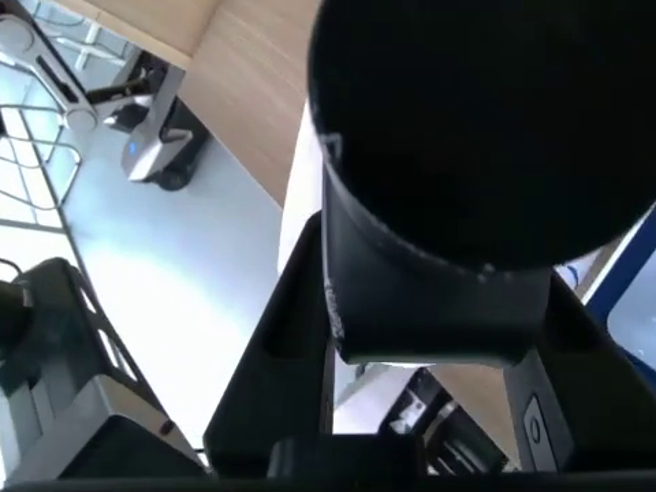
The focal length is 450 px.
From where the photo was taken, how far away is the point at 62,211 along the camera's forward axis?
293.1cm

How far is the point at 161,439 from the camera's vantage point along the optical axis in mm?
414

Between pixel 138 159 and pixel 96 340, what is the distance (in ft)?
4.809

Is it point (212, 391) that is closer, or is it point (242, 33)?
point (242, 33)

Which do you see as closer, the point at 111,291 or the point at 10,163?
the point at 111,291

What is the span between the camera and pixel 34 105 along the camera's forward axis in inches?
122.49

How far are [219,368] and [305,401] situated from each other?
167.9 cm

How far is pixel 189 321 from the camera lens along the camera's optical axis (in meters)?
1.829

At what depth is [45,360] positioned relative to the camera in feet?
1.602

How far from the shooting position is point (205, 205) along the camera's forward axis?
188.9 centimetres

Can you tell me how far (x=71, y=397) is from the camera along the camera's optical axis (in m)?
0.452

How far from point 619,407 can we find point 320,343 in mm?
53

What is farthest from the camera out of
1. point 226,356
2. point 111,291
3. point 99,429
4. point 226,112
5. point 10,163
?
point 10,163

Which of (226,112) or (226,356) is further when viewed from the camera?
(226,356)

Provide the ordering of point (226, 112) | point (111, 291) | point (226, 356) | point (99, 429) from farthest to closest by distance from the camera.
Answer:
point (111, 291) > point (226, 356) > point (226, 112) > point (99, 429)

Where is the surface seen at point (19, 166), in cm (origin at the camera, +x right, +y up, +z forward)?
(-196.5, 51.5, 304.9)

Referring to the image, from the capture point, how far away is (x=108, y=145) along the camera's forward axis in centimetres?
262.4

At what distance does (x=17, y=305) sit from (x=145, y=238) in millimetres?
1740

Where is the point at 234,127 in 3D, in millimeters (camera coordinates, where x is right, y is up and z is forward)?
(-111, 143, 553)

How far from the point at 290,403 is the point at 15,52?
5.819ft

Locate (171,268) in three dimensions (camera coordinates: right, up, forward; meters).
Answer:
(-0.661, -0.096, 1.980)

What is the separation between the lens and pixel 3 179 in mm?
2908

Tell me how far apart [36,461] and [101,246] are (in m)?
2.224
